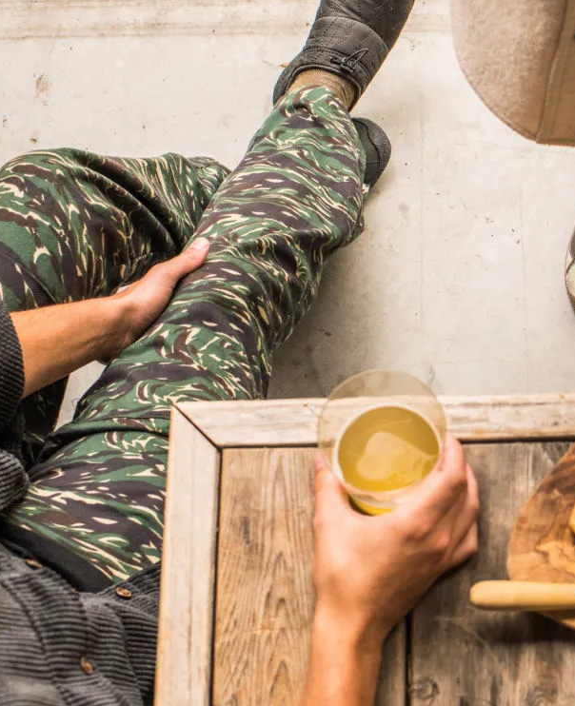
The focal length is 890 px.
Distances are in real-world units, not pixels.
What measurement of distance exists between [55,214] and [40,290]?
10cm

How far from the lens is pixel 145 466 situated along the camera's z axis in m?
1.02

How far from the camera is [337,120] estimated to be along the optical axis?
1.40m

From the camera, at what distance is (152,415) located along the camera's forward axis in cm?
106

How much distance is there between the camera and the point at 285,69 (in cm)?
161

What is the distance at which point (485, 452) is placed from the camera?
0.79m

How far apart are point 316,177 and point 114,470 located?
0.55m

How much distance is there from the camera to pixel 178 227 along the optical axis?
4.41ft

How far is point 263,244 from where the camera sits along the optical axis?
1.21m

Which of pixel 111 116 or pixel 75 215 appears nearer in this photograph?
pixel 75 215

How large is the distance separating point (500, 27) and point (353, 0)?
857mm

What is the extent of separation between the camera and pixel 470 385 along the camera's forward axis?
147 cm

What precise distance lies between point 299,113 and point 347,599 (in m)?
0.90

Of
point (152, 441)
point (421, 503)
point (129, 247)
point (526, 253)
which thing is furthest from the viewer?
point (526, 253)

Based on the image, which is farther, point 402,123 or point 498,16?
point 402,123

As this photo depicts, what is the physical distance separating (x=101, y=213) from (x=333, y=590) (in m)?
0.68

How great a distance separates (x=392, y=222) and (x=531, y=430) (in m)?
0.84

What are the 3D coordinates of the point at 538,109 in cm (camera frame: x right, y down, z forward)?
(22, -21, 80)

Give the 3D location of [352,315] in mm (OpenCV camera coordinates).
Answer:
(111, -64, 1535)

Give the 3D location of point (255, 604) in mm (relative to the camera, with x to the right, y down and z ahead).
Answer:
(-27, 217, 760)

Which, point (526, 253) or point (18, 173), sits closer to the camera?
point (18, 173)

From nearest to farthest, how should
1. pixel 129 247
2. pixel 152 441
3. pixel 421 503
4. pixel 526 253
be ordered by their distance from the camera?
pixel 421 503 → pixel 152 441 → pixel 129 247 → pixel 526 253

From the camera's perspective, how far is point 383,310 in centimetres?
153
